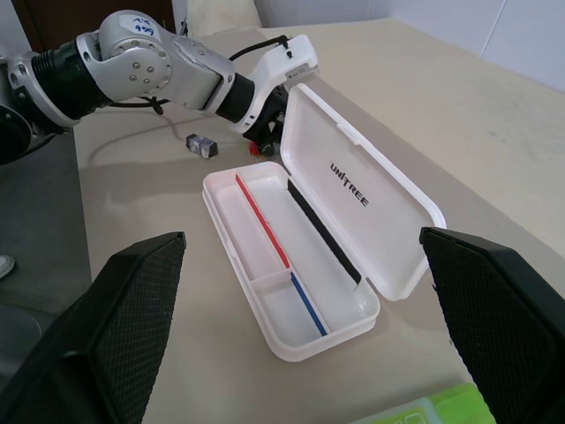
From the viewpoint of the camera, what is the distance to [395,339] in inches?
9.87

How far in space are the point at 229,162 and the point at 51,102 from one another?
17.8 cm

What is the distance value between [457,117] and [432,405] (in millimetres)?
429

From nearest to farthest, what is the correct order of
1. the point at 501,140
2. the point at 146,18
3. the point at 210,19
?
the point at 146,18, the point at 501,140, the point at 210,19

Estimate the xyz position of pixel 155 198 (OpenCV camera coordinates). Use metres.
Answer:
(-0.124, -0.014, 0.351)

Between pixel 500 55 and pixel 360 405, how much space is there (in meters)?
0.731

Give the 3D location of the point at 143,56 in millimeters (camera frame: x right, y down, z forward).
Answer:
(-109, -126, 280)

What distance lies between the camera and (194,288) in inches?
10.84

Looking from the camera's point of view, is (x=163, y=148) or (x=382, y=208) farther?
(x=163, y=148)

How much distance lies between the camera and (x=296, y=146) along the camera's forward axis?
0.339m

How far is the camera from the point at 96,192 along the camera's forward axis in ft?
1.164

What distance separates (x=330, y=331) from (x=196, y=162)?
243 millimetres

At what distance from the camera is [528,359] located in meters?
0.061

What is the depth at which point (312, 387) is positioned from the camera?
22.5cm

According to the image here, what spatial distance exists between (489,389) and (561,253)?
331 millimetres

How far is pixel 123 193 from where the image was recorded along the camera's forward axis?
35.5cm

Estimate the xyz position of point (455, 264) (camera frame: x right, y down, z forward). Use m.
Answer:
(0.043, 0.013, 0.084)

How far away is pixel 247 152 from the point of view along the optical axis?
0.415 m

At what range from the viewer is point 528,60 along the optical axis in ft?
2.072

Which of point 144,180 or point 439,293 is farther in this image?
point 144,180

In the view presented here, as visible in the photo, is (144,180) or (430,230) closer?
(430,230)

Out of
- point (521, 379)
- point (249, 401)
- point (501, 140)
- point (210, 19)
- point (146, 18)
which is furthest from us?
point (210, 19)

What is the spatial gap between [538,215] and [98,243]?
1.424 ft
